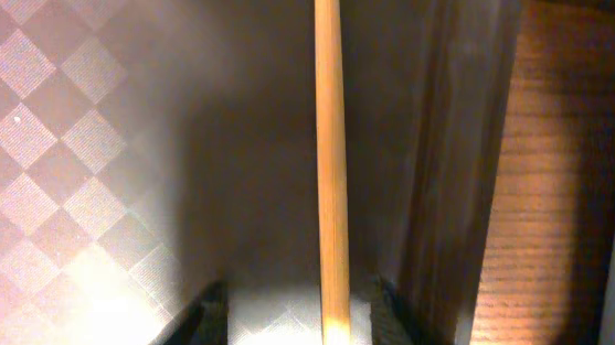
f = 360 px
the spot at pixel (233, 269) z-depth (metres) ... 0.10
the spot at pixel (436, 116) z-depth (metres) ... 0.10
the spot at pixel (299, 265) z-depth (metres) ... 0.10
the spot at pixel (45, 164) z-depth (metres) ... 0.09
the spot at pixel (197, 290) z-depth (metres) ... 0.10
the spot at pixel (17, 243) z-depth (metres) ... 0.09
